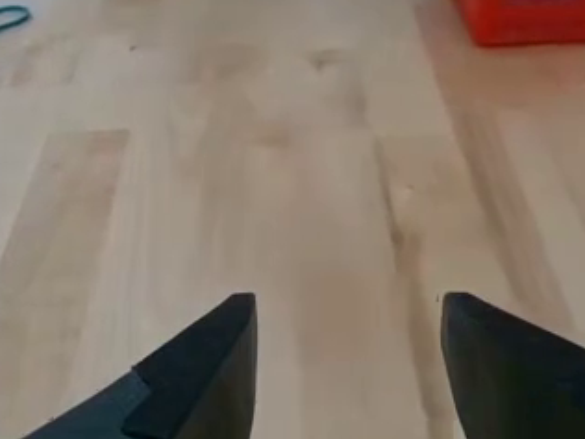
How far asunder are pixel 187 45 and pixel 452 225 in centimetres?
23.1

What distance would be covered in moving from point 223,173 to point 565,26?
0.245m

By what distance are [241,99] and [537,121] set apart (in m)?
0.176

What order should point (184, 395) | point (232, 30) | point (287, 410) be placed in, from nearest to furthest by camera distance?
point (184, 395), point (287, 410), point (232, 30)

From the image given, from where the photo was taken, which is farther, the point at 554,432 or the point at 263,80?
the point at 263,80

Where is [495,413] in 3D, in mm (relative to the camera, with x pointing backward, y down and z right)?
(-83, 27, 28)

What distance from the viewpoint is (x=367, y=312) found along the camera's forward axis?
0.258 m

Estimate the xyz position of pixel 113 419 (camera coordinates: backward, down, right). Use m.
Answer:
(-0.062, 0.021, -0.018)

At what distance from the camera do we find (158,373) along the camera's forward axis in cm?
7.2

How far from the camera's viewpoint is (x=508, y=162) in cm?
32.3

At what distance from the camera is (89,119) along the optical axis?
0.359 metres

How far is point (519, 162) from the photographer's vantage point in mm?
322

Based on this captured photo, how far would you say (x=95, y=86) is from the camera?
38.5 centimetres

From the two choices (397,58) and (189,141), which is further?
(397,58)

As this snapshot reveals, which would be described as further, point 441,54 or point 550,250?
point 441,54

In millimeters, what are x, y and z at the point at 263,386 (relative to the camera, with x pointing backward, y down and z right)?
(-235, 65, -11)

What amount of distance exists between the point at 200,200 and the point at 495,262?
14.7cm

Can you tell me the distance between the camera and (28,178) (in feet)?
1.065

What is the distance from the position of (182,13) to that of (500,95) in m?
0.238

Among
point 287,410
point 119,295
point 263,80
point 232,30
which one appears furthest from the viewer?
point 232,30

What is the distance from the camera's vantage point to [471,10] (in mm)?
395

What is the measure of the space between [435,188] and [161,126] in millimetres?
161

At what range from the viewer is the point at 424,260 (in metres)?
0.277
